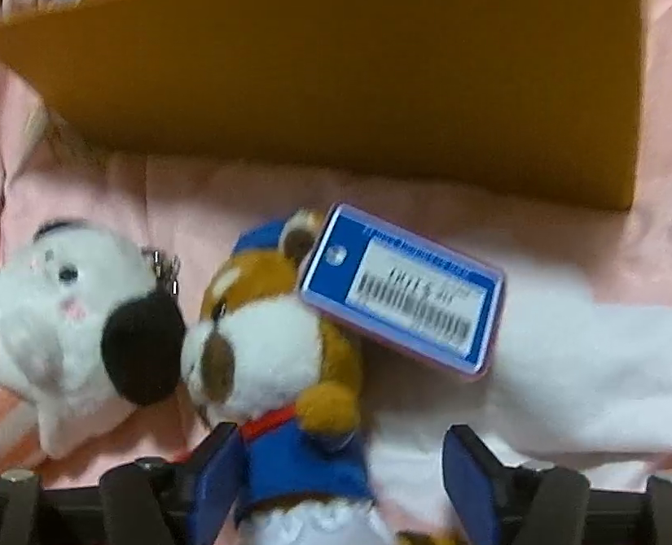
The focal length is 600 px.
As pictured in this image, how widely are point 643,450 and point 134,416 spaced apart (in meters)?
0.184

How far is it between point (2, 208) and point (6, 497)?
29.4 cm

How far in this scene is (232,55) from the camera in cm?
19.9

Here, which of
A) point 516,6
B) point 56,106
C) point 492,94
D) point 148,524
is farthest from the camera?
point 56,106

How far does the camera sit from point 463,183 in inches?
8.88

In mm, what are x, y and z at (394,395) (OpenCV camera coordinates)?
(20, 41, 200)

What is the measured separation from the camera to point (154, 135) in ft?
0.958

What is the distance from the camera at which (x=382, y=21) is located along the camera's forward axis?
156 mm

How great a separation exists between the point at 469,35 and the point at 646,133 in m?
0.104

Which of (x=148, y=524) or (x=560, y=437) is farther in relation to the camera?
(x=560, y=437)

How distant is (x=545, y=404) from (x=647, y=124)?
11.8cm

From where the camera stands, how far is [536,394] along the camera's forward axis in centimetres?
18.4

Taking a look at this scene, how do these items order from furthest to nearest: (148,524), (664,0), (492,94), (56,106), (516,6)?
(56,106) > (664,0) > (492,94) > (516,6) > (148,524)

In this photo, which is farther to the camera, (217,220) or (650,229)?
(217,220)

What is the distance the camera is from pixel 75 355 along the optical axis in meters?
0.191

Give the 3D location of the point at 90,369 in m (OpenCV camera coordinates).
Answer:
(-0.083, 0.032, 0.192)

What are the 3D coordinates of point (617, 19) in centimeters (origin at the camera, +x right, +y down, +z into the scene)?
(6.7, -6.1, 12.5)

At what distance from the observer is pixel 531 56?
5.85 inches

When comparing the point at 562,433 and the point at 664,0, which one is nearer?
the point at 562,433

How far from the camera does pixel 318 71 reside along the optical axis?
19.0cm

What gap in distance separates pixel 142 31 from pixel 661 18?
0.230 metres

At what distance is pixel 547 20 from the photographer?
0.441 ft
